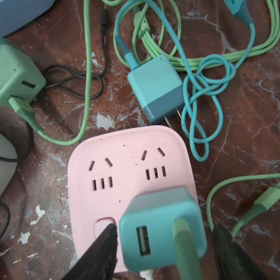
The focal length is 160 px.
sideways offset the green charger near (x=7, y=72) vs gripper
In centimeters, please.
Approximately 13 centimeters to the left.
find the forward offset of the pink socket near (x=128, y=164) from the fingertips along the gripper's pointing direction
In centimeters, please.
Roughly 4 centimeters.
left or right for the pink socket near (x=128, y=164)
Left, no doubt.
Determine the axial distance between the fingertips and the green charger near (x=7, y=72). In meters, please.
0.08 meters more.
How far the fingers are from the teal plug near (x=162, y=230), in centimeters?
The gap is 2 centimeters.
